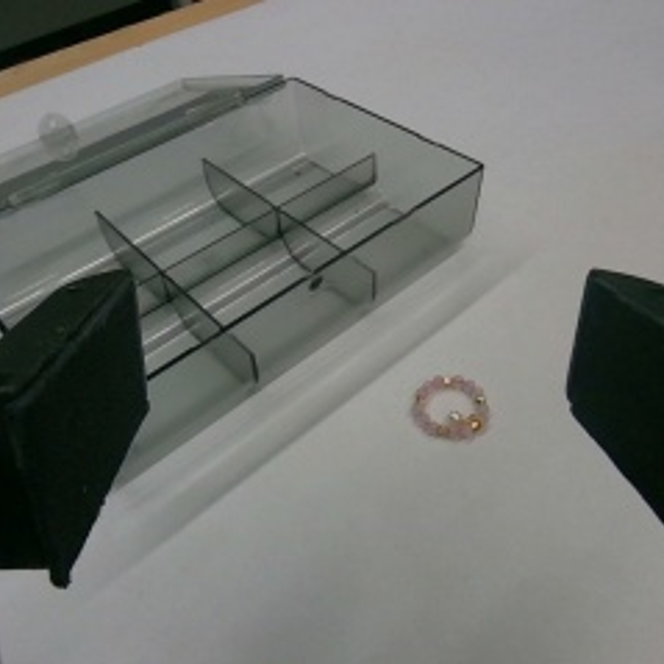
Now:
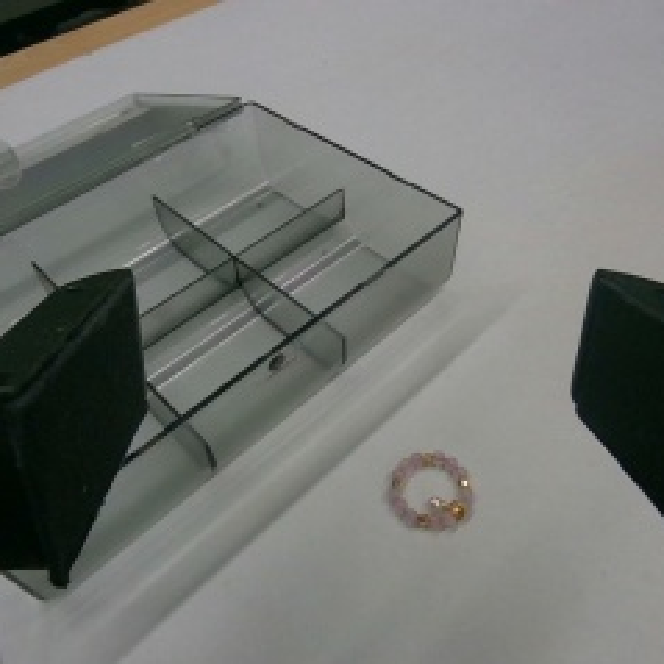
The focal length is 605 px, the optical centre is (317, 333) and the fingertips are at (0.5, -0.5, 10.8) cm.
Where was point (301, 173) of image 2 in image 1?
[337, 146]
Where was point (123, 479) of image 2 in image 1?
[169, 389]
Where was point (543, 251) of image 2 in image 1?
[558, 214]
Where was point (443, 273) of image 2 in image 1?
[466, 225]
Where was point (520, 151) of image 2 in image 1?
[540, 129]
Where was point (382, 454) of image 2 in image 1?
[406, 378]
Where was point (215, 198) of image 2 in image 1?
[257, 166]
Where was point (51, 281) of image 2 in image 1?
[116, 230]
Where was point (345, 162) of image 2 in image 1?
[378, 129]
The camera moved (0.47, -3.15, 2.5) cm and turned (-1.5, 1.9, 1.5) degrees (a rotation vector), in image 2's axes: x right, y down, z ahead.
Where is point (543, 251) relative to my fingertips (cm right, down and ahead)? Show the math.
Same point in image 1: (558, 214)
Lens distortion: small
Without the rotation = (558, 214) rotated by (1.5, -1.9, -1.5) degrees = (533, 193)
Disparity in y = 193 - 251 = -58 px
Pixels from centre = 193 - 333 = -140 px
Depth = (focal length * move down - pixels from centre * move ahead) / disparity = (605 * (-3.15) - (-140) * 2.5) / (-58) = (-1905.75 - (-350)) / (-58) = -1555.75 / (-58) = 26.8 cm
Right of the camera = (x - centre x) * depth / focal length = (543 - 317) * 26.8 / 605 = 10.0 cm
Down from the camera = (y - centre y) * depth / focal length = (251 - 333) * 26.8 / 605 = -3.6 cm
From the fingertips = (right, down, depth) - fingertips = (10.0, -3.6, 26.8) - (0.5, -0.5, 10.8) = (9.5, -3.1, 16.0) cm
Is that point where the fingertips would close? no
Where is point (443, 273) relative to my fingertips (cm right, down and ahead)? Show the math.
Same point in image 1: (466, 225)
Lens distortion: small
Without the rotation = (466, 225) rotated by (1.5, -1.9, -1.5) degrees = (443, 206)
Disparity in y = 206 - 273 = -67 px
Pixels from centre = 206 - 333 = -127 px
Depth = (focal length * move down - pixels from centre * move ahead) / disparity = (605 * (-3.15) - (-127) * 2.5) / (-67) = (-1905.75 - (-317.5)) / (-67) = -1588.25 / (-67) = 23.7 cm
Right of the camera = (x - centre x) * depth / focal length = (443 - 317) * 23.7 / 605 = 4.9 cm
Down from the camera = (y - centre y) * depth / focal length = (273 - 333) * 23.7 / 605 = -2.4 cm
From the fingertips = (right, down, depth) - fingertips = (4.9, -2.4, 23.7) - (0.5, -0.5, 10.8) = (4.4, -1.9, 12.9) cm
Is that point where the fingertips would close? no
